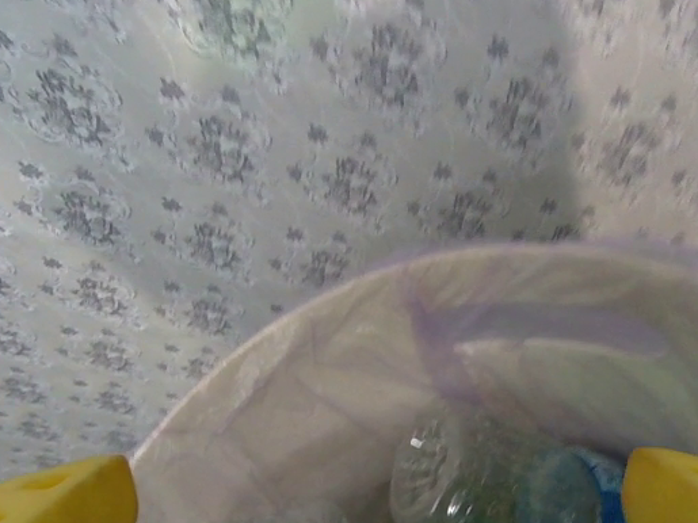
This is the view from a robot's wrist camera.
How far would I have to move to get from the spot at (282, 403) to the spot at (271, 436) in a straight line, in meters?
0.018 meters
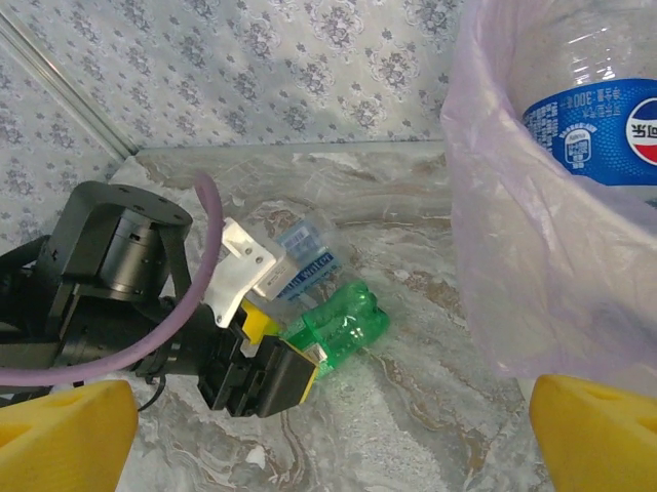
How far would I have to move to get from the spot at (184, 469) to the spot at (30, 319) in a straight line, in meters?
0.245 meters
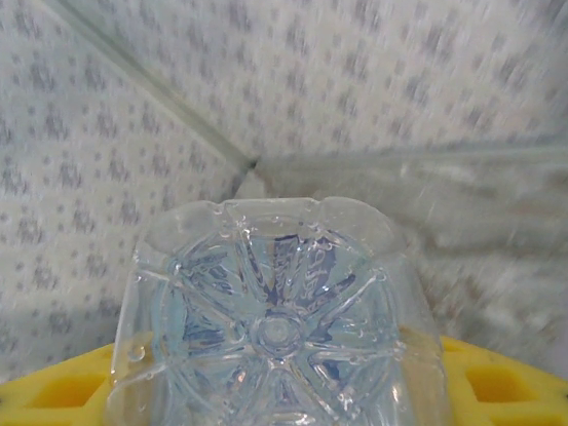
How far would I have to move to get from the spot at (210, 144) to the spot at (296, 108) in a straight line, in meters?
0.287 meters
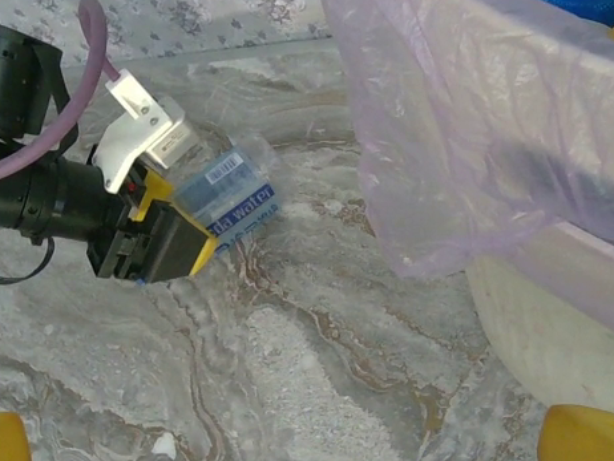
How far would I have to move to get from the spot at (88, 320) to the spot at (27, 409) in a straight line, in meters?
0.091 meters
